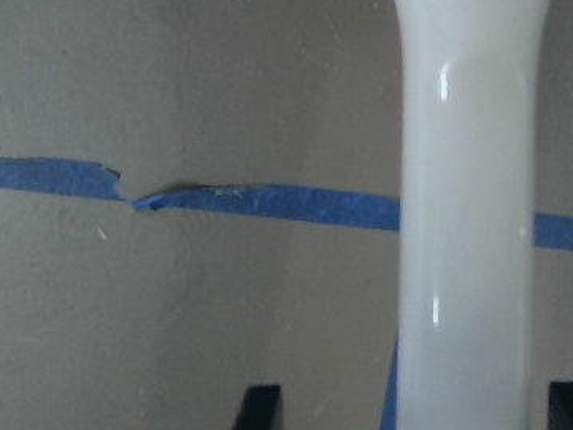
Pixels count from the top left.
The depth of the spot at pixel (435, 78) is 4.8 inches.
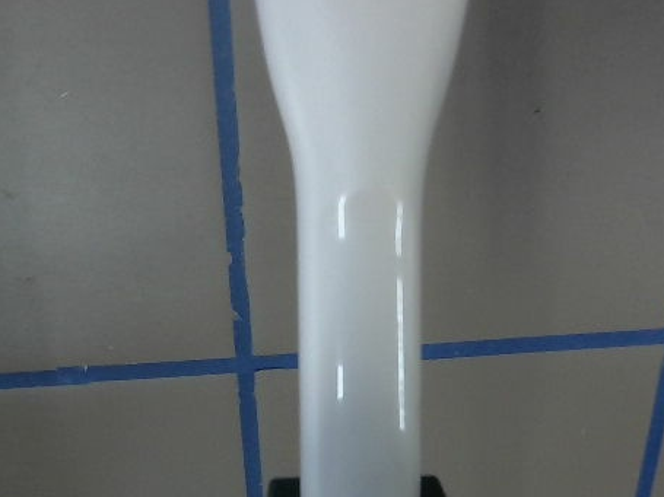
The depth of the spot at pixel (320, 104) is 4.8 inches.
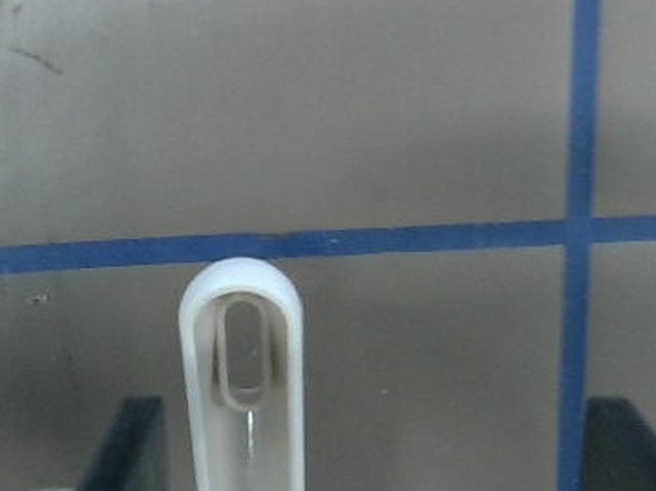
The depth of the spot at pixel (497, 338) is 12.1 inches.
